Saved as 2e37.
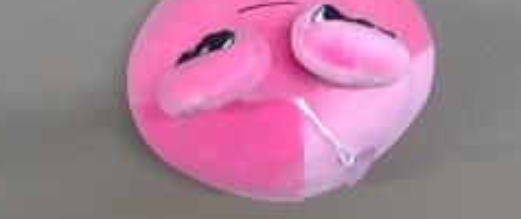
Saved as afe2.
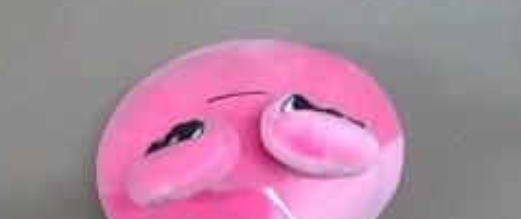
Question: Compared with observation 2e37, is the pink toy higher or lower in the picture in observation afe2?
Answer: lower

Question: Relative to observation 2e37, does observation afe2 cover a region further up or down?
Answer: up

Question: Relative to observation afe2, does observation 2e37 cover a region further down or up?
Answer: down

